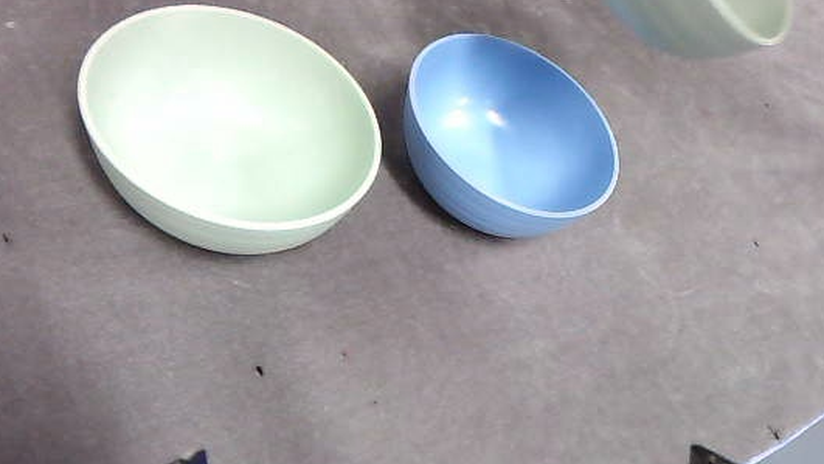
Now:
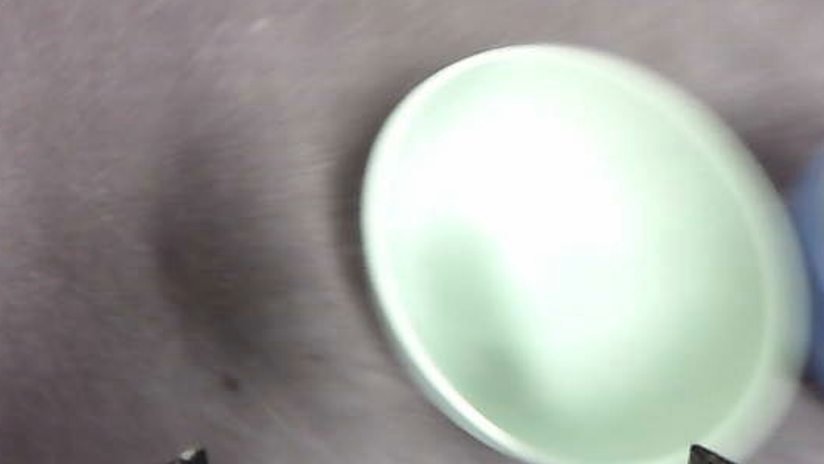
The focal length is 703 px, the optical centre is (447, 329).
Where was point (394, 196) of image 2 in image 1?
[105, 95]
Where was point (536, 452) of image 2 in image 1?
[212, 220]
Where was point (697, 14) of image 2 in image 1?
[347, 10]
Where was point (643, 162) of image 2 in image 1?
[291, 80]
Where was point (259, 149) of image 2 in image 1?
[12, 97]
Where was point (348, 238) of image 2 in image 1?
[88, 149]
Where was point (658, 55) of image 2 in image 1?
[319, 35]
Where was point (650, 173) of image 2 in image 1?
[297, 86]
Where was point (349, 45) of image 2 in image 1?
[77, 32]
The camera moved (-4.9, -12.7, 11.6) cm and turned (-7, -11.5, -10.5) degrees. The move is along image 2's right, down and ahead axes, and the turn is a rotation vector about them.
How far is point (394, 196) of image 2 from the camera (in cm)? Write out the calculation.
In image 1: (105, 95)
Lens distortion: small
Corrected for the turn = (105, 95) rotated by (7, 11.5, 10.5) degrees = (306, -31)
Disparity in y = -31 - 196 = -227 px
Pixels from centre = -31 - 329 = -360 px
Depth = (focal length * move down - pixels from centre * move ahead) / disparity = (703 * (-12.7) - (-360) * 11.6) / (-227) = (-8928.1 - (-4176)) / (-227) = -4752.1 / (-227) = 20.9 cm
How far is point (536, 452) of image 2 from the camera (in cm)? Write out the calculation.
In image 1: (212, 220)
Lens distortion: small
Corrected for the turn = (212, 220) rotated by (7, 11.5, 10.5) degrees = (387, 109)
Disparity in y = 109 - 452 = -343 px
Pixels from centre = 109 - 329 = -220 px
Depth = (focal length * move down - pixels from centre * move ahead) / disparity = (703 * (-12.7) - (-220) * 11.6) / (-343) = (-8928.1 - (-2552)) / (-343) = -6376.1 / (-343) = 18.6 cm
